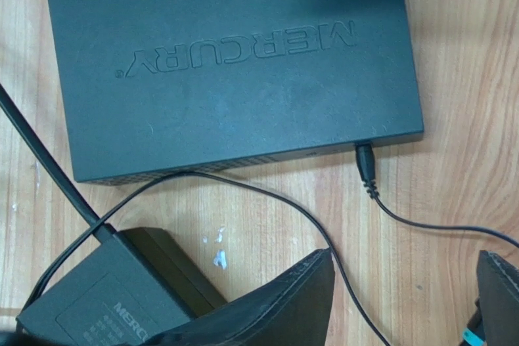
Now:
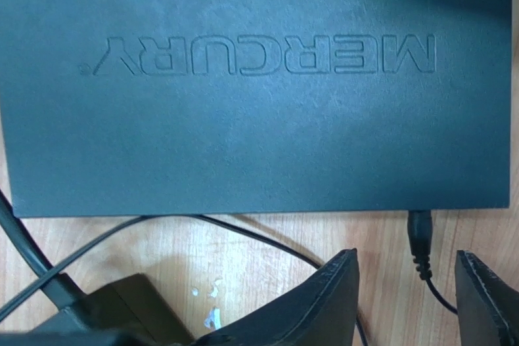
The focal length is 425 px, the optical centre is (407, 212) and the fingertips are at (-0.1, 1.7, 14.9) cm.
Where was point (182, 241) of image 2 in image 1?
[193, 201]
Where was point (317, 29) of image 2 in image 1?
[274, 27]
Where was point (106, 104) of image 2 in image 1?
[134, 95]
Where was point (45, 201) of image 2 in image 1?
[93, 167]
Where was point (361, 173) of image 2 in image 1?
[314, 120]
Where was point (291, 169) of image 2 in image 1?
[265, 123]
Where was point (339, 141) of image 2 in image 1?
[295, 100]
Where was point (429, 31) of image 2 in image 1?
[349, 18]
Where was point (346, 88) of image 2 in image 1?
[297, 63]
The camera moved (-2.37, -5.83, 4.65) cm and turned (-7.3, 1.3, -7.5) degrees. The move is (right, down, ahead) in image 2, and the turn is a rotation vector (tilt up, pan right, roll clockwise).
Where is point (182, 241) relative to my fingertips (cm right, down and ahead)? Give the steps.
Same point in image 1: (193, 201)
Lens distortion: small
Corrected for the turn = (193, 201) rotated by (7.3, -1.3, 7.5) degrees = (184, 117)
Disparity in y = 117 - 241 = -124 px
Pixels from centre = 117 - 212 = -95 px
Depth = (focal length * move down - pixels from centre * move ahead) / disparity = (425 * (-5.83) - (-95) * 4.65) / (-124) = (-2477.75 - (-441.75)) / (-124) = -2036 / (-124) = 16.4 cm
Right of the camera = (x - centre x) * depth / focal length = (182 - 407) * 16.4 / 425 = -8.7 cm
Down from the camera = (y - centre y) * depth / focal length = (241 - 212) * 16.4 / 425 = 1.1 cm
From the fingertips = (right, down, depth) - fingertips = (-8.7, 1.1, 16.4) - (-0.1, 1.7, 14.9) = (-8.6, -0.6, 1.5) cm
Between the fingers? no
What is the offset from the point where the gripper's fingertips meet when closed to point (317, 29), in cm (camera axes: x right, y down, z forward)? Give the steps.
Same point in image 1: (274, 27)
Lens distortion: small
Corrected for the turn = (274, 27) rotated by (7.3, -1.3, 7.5) degrees = (285, -61)
Disparity in y = -61 - 29 = -90 px
Pixels from centre = -61 - 212 = -273 px
Depth = (focal length * move down - pixels from centre * move ahead) / disparity = (425 * (-5.83) - (-273) * 4.65) / (-90) = (-2477.75 - (-1269.45)) / (-90) = -1208.3 / (-90) = 13.4 cm
Right of the camera = (x - centre x) * depth / focal length = (317 - 407) * 13.4 / 425 = -2.8 cm
Down from the camera = (y - centre y) * depth / focal length = (29 - 212) * 13.4 / 425 = -5.8 cm
From the fingertips = (right, down, depth) - fingertips = (-2.8, -5.8, 13.4) - (-0.1, 1.7, 14.9) = (-2.7, -7.5, -1.5) cm
Between the fingers? no
